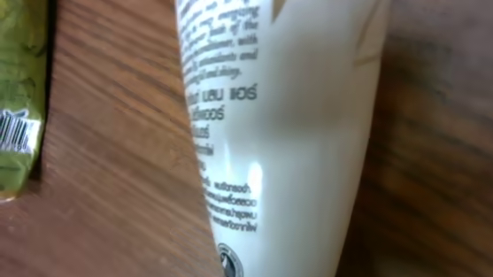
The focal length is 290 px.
For the green packet, what's the left/right correction for the gripper?
Left by 10.2 cm.
How far must the fingertips go to be at the white tube?
6.8 cm.
What depth would a depth sensor at the camera report for the green packet?
11.6 cm.
